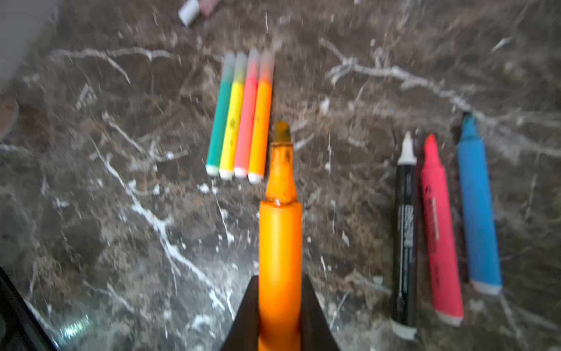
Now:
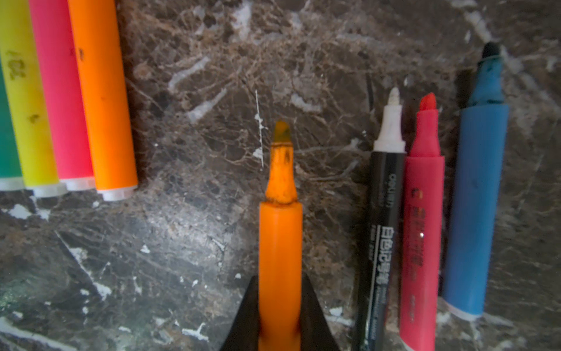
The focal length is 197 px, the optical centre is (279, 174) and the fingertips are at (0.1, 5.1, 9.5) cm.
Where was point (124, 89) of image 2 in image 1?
[267, 132]
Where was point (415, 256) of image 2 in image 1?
[433, 234]
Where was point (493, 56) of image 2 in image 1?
[466, 116]
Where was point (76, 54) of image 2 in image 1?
[254, 118]
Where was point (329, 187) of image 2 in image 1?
[370, 188]
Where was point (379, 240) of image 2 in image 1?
[403, 216]
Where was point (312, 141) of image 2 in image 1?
[359, 161]
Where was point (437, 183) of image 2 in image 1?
[441, 183]
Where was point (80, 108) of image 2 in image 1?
[250, 139]
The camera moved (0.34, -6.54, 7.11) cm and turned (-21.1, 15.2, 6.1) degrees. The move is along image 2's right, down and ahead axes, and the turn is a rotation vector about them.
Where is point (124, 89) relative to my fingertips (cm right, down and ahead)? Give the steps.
In image 1: (267, 132)
Lens distortion: small
With the camera's turn undone = (267, 132) rotated by (21.1, -15.2, -6.1) degrees = (195, 44)
Disparity in x = 195 − 124 = 71 px
Pixels from centre = 195 − 279 = -84 px
Depth = (focal length × move right − pixels from centre × move ahead) / disparity = (197 × 0.34 − (-84) × 7.11) / 71 = (66.98 − (-597.24)) / 71 = 664.22 / 71 = 9.4 cm
Right of the camera ≈ -7.4 cm
Down from the camera ≈ -3.8 cm
From the fingertips = (right, down, depth) − fingertips = (-7.4, -3.8, 9.4) − (0.1, 5.1, 9.5) = (-7.5, -8.9, -0.1) cm
Between the fingers? no
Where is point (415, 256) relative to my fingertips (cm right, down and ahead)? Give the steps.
In image 1: (433, 234)
Lens distortion: small
With the camera's turn undone = (433, 234) rotated by (21.1, -15.2, -6.1) degrees = (360, 145)
Disparity in y = 145 − 256 = -111 px
Pixels from centre = 145 − 174 = -29 px
Depth = (focal length × move down − pixels from centre × move ahead) / disparity = (197 × (-6.54) − (-29) × 7.11) / (-111) = (-1288.38 − (-206.19)) / (-111) = -1082.19 / (-111) = 9.7 cm
Right of the camera ≈ 6.7 cm
Down from the camera ≈ 3.8 cm
From the fingertips = (right, down, depth) − fingertips = (6.7, 3.8, 9.7) − (0.1, 5.1, 9.5) = (6.6, -1.3, 0.2) cm
Between the fingers? no
